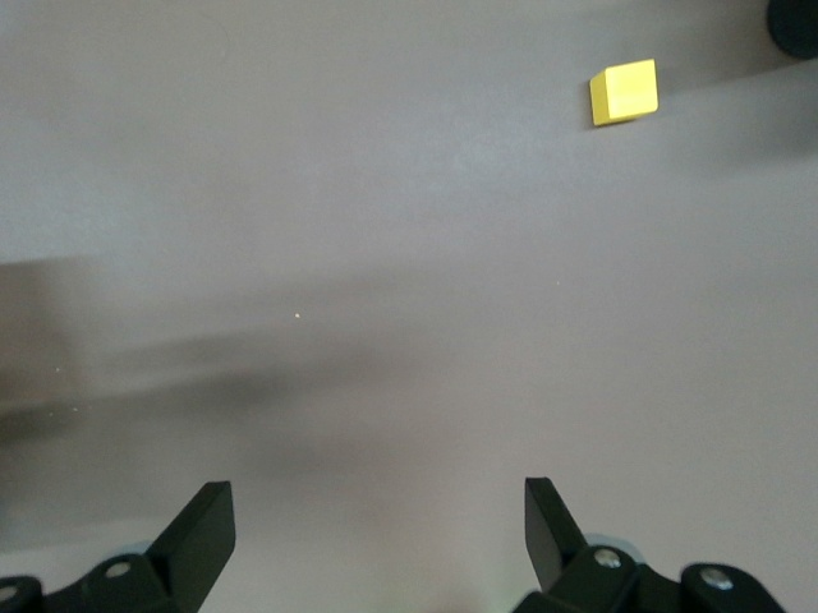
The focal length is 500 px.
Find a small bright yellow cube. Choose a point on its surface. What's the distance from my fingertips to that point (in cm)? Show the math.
Where the fingertips would meet: at (379, 488), depth: about 16.4 cm
Small bright yellow cube: at (623, 90), depth: about 49.7 cm
Ahead = object depth - fingertip depth = 49.7 - 16.4 = 33.3 cm
Right of the fingertips: about 22.4 cm
Down from the fingertips: about -28.1 cm
Distance = sqrt(ahead^2 + right^2 + down^2) = sqrt(33.3^2 + 22.4^2 + (-28.1)^2) = 49.0 cm
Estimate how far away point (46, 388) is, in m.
0.615
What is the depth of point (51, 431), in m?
0.625
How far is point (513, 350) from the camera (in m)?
0.594
